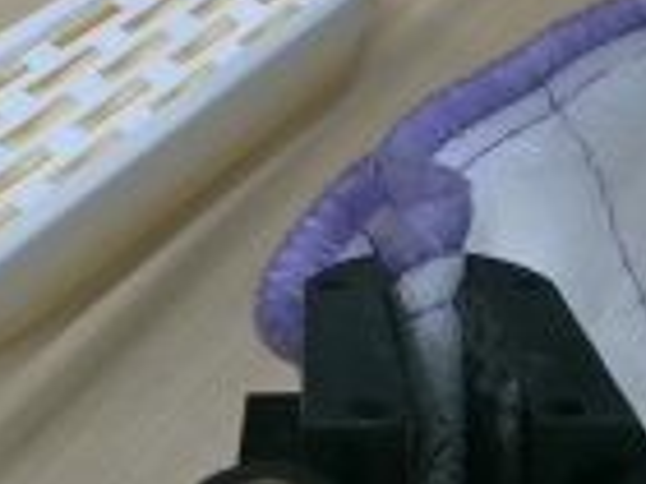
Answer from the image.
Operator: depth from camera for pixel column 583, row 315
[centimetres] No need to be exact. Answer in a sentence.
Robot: Pixel column 583, row 315 has a depth from the camera of 12cm.
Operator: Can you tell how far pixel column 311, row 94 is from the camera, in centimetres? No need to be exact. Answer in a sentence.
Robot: Relative to the camera, pixel column 311, row 94 sits at a depth of 26cm.
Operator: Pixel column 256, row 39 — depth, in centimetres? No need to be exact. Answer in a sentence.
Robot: Relative to the camera, pixel column 256, row 39 sits at a depth of 26cm.
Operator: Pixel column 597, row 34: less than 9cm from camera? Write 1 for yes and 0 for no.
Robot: 0
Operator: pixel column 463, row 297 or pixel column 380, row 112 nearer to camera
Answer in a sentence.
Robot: Looking at pixel column 463, row 297 and pixel column 380, row 112, the camera sits closer to pixel column 463, row 297.
